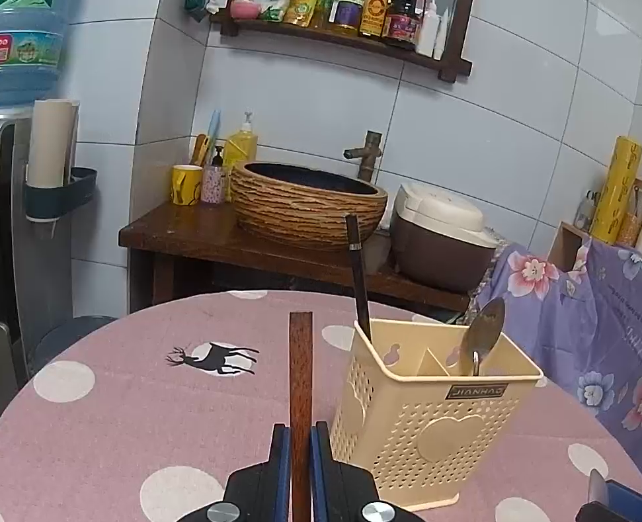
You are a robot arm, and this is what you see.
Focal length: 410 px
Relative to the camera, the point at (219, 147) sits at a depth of 108.4 centimetres.
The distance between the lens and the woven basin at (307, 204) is 82.8 centimetres.
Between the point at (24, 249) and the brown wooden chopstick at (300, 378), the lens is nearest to the brown wooden chopstick at (300, 378).
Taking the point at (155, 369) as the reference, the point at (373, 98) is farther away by 75.0 centimetres.
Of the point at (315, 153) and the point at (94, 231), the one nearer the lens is the point at (94, 231).
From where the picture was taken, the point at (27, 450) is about 25.3 centimetres away.
